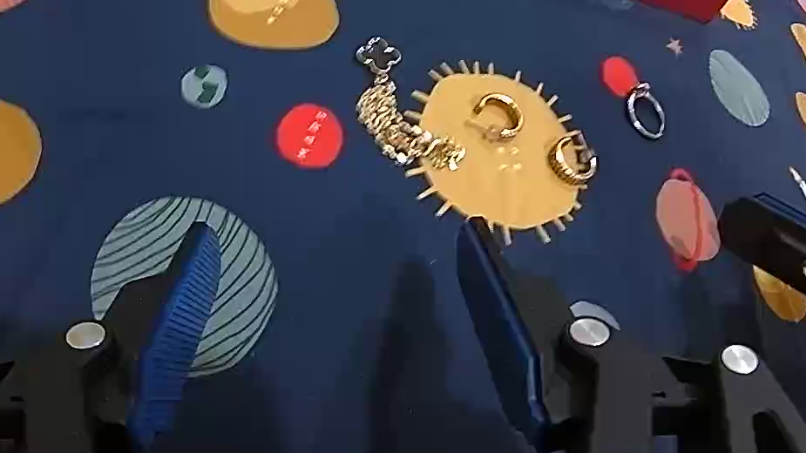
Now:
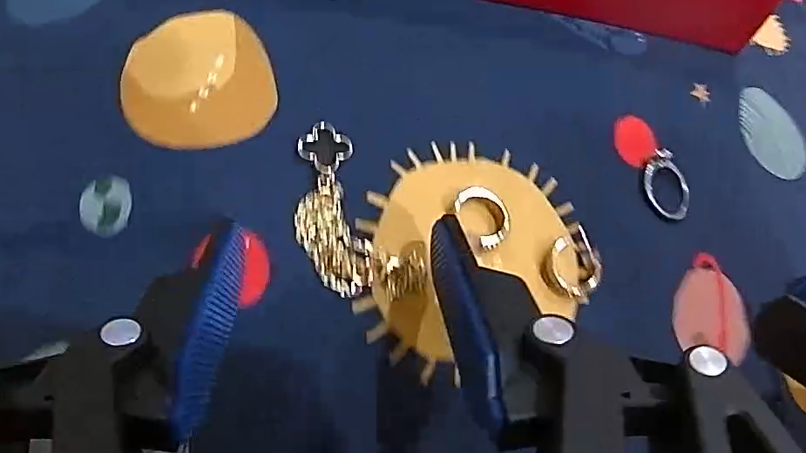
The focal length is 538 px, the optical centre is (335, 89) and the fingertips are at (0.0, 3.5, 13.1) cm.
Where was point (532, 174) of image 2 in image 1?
[539, 90]
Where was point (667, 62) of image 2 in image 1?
[647, 21]
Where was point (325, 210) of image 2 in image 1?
[382, 100]
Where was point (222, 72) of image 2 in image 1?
out of view
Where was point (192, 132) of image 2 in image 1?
[270, 38]
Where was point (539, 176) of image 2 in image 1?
[544, 91]
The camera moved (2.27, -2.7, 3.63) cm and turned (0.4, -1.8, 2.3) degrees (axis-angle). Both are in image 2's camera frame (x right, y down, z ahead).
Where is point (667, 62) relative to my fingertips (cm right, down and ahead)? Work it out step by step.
Same point in image 1: (647, 21)
Lens distortion: too large to triangulate
Depth by eye ≈ 18.9 cm
Right of the camera ≈ 13.5 cm
Down from the camera ≈ -1.1 cm
Offset = (right, down, depth) - fingertips = (13.5, -1.1, 18.9) - (0.0, 3.5, 13.1) = (13.5, -4.6, 5.8) cm
Between the fingers? no
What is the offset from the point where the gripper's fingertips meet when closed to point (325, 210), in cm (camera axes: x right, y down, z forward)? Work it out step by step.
Same point in image 1: (382, 100)
Lens distortion: small
With the camera's turn undone = (382, 100) rotated by (-0.4, 1.8, -2.3) degrees = (400, 102)
Shift in y = 102 - 210 = -108 px
Pixels from centre = 102 - 89 = 13 px
Depth = (focal length × move down - pixels from centre × move ahead) / shift = (538 × (-2.7) - 13 × 3.63) / (-108) = (-1452.6 - 47.19) / (-108) = -1499.79 / (-108) = 13.9 cm
Right of the camera = (x - centre x) × depth / focal length = (325 - 335) × 13.9 / 538 = -0.3 cm
Down from the camera = (y - centre y) × depth / focal length = (210 - 89) × 13.9 / 538 = 3.1 cm
Offset = (right, down, depth) - fingertips = (-0.3, 3.1, 13.9) - (0.0, 3.5, 13.1) = (-0.3, -0.4, 0.8) cm
Between the fingers? maybe
